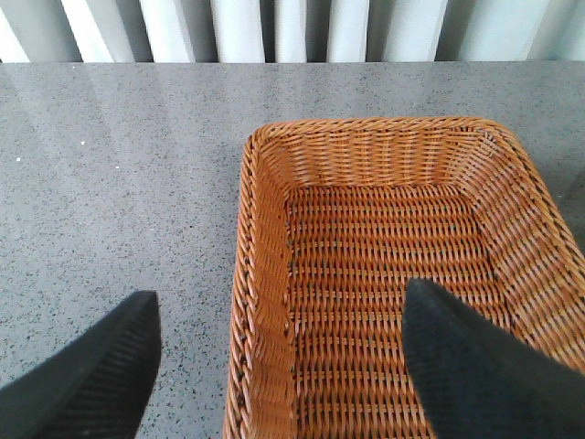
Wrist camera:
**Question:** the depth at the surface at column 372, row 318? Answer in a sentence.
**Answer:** The distance from the camera to the surface at column 372, row 318 is 34.5 cm.

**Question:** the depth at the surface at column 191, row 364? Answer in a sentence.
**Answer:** The distance from the camera to the surface at column 191, row 364 is 33.5 cm.

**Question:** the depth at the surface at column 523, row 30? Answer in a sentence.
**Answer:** The distance from the camera to the surface at column 523, row 30 is 57.2 cm.

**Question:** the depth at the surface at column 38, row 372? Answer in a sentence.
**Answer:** The distance from the camera to the surface at column 38, row 372 is 7.5 cm.

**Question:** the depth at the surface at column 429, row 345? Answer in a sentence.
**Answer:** The distance from the camera to the surface at column 429, row 345 is 9.7 cm.

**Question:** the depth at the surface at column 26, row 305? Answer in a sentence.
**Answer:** The distance from the camera to the surface at column 26, row 305 is 37.0 cm.

